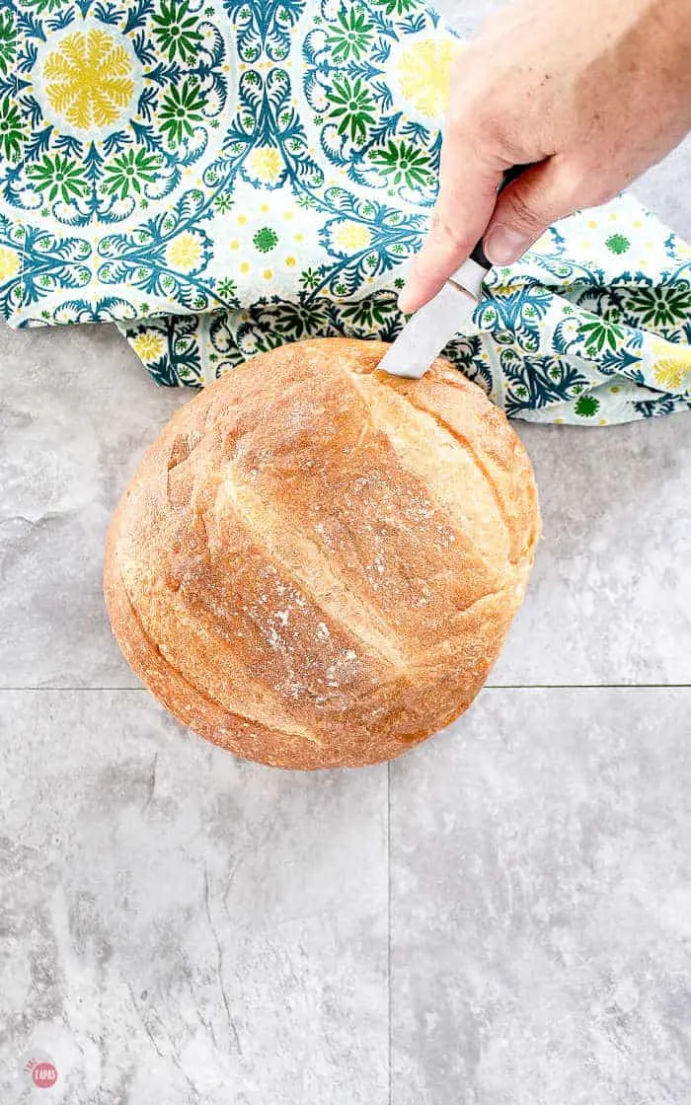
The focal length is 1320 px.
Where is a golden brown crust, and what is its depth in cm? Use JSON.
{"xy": [323, 554], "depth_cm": 64.9}
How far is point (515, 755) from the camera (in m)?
0.78
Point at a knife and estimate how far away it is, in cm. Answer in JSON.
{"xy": [441, 311], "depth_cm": 64.3}
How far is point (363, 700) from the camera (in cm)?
65.7
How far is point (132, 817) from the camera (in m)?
0.80
